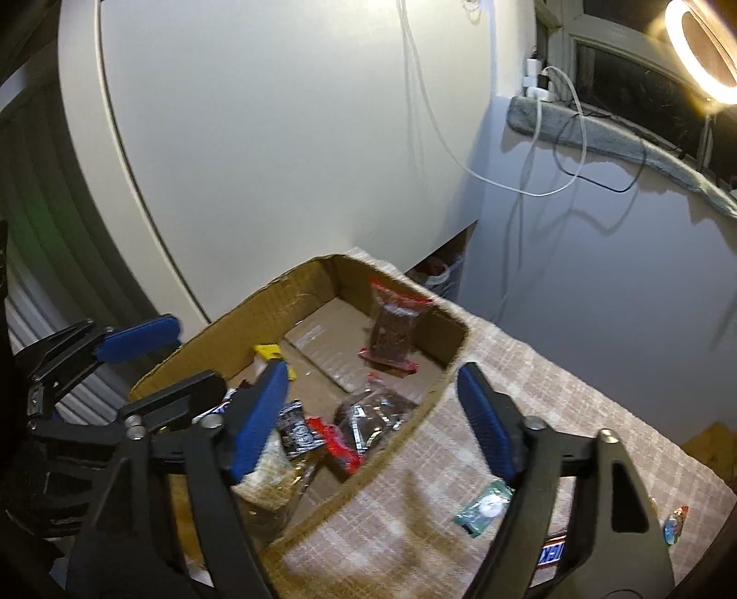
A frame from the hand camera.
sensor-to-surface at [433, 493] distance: 16.7 centimeters
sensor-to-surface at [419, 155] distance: 40.8 centimeters
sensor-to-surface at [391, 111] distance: 32.4 centimeters
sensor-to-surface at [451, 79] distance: 36.0 centimeters
